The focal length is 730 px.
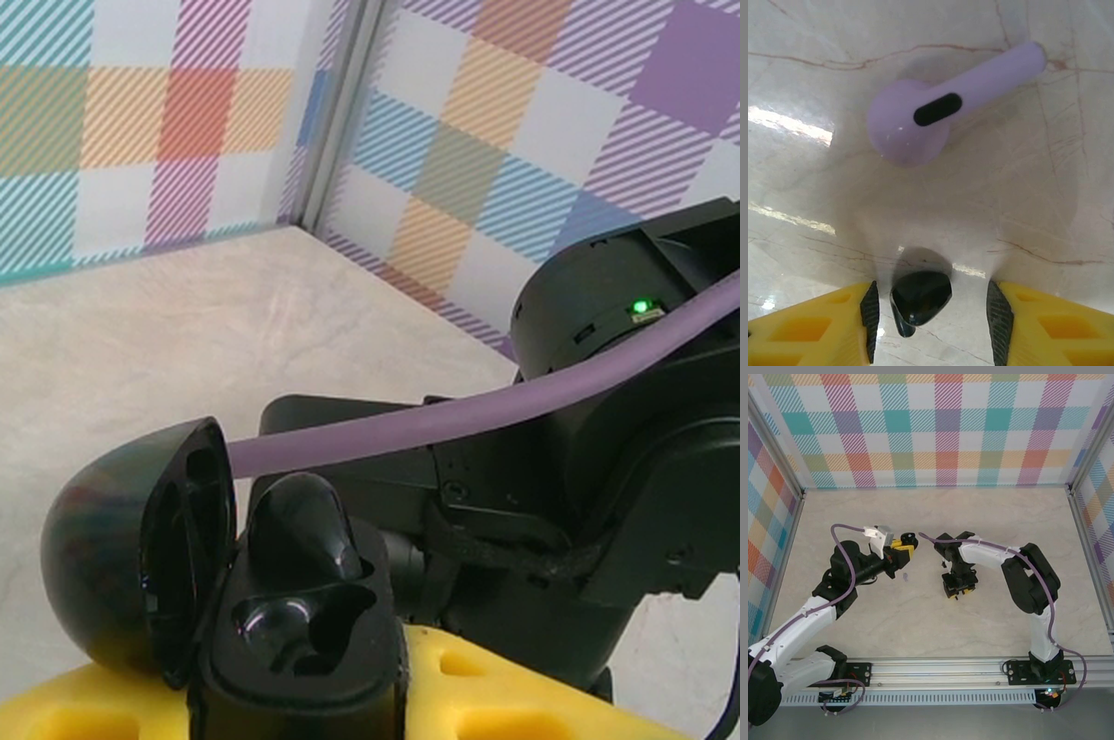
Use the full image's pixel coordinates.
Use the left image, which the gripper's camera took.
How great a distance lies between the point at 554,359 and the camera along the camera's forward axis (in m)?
0.193

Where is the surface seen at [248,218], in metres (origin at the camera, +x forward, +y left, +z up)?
(0.856, 0.144, 0.178)

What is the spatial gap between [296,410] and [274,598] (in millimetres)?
139

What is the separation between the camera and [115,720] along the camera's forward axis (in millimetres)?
65

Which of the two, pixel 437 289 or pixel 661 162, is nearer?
pixel 661 162

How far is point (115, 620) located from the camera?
6.7cm

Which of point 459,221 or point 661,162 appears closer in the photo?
point 661,162

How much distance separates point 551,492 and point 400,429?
66 mm

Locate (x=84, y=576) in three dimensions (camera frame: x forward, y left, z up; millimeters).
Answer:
(68, 28, -20)

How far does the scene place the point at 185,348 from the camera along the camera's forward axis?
588 millimetres

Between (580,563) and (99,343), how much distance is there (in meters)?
0.459

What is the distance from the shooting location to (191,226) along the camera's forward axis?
78.1 cm

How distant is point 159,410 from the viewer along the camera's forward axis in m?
0.514

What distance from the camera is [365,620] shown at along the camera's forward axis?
0.074 meters

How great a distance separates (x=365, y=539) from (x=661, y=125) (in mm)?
710

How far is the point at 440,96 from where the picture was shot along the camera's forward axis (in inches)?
31.90

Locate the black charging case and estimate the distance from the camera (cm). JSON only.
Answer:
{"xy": [296, 685], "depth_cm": 6.3}

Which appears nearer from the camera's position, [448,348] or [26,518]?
[26,518]
